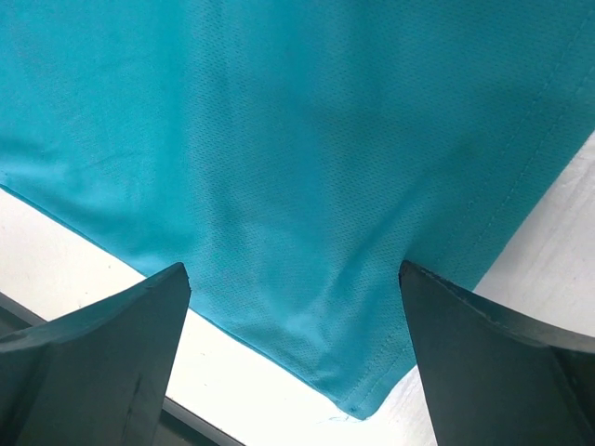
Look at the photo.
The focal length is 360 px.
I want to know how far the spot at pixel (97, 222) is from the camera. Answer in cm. about 22.4 centimeters
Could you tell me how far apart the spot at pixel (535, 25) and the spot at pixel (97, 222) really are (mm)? about 236 millimeters
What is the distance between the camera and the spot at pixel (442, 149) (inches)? about 5.2 inches
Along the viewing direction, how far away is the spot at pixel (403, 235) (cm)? about 14.8 centimeters
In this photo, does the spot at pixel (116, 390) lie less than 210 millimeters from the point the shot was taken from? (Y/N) Y
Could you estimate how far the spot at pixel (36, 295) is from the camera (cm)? about 30.1 centimeters
